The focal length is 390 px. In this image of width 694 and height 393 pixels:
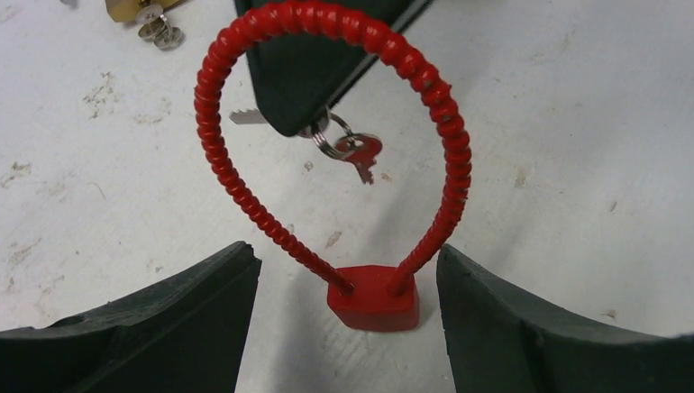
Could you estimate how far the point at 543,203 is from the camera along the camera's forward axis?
18.3 centimetres

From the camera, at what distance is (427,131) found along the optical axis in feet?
0.69

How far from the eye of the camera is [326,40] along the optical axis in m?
0.08

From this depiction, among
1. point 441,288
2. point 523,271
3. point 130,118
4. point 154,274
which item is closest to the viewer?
point 441,288

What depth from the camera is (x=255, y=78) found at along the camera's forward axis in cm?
9.2

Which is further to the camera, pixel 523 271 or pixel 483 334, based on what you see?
pixel 523 271

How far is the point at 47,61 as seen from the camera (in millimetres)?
285

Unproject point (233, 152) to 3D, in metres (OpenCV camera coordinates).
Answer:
(-0.064, -0.025, 0.225)

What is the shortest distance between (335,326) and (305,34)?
0.13 metres

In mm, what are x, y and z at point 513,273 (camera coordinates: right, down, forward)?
(75, 35, 172)

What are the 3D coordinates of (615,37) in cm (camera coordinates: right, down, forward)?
(15.1, -9.0, 21.6)

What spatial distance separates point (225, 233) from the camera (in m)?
0.20

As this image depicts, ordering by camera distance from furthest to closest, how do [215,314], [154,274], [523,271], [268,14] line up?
[154,274]
[523,271]
[215,314]
[268,14]

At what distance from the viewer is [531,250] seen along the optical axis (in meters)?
0.17

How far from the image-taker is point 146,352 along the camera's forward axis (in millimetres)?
74

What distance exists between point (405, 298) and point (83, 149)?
0.728 feet

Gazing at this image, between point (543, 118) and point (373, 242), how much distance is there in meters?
0.11

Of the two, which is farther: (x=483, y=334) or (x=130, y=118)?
(x=130, y=118)

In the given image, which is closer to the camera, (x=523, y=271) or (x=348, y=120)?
(x=523, y=271)

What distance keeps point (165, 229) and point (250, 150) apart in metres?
0.06

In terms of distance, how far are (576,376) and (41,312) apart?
0.804 ft

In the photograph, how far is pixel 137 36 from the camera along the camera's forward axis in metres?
0.28
